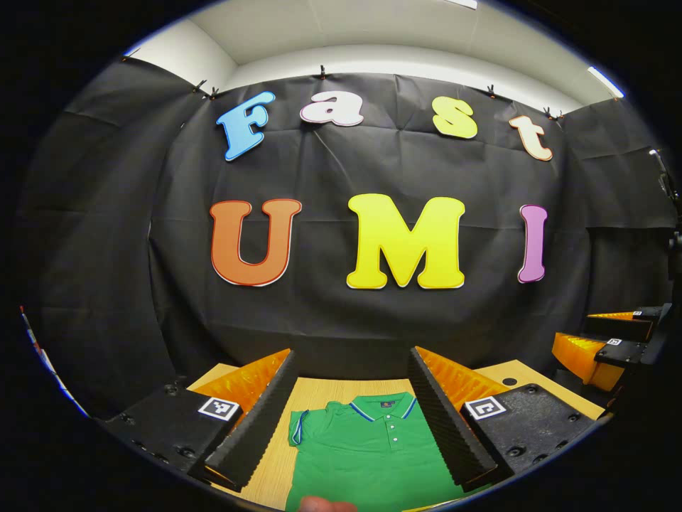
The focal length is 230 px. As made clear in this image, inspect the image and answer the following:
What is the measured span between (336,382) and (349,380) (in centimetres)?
4.7

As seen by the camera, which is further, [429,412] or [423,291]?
[423,291]

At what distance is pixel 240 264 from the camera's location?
61.4cm

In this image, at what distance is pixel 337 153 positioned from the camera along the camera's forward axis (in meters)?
0.635

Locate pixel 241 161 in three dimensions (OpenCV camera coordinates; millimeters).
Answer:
(-342, -360, 657)

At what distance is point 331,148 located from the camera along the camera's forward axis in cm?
63.7

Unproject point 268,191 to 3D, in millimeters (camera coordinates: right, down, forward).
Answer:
(-221, -221, 643)

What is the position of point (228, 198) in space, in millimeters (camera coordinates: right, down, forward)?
(-364, -208, 647)

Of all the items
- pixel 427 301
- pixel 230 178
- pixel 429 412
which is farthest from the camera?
pixel 230 178

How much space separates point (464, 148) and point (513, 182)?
0.219 m

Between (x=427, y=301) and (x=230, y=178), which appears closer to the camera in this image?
(x=427, y=301)

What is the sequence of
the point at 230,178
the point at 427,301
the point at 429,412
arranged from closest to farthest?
the point at 429,412 → the point at 427,301 → the point at 230,178

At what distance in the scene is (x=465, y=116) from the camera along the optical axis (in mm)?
626

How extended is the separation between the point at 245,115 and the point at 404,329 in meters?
1.029

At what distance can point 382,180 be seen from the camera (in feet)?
2.021

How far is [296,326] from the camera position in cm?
59.6

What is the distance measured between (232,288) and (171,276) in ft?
0.766

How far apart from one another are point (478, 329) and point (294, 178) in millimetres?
772

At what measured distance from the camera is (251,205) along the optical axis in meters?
0.640

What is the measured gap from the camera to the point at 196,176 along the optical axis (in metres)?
0.637

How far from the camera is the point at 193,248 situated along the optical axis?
611mm

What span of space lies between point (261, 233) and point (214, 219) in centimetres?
17.8
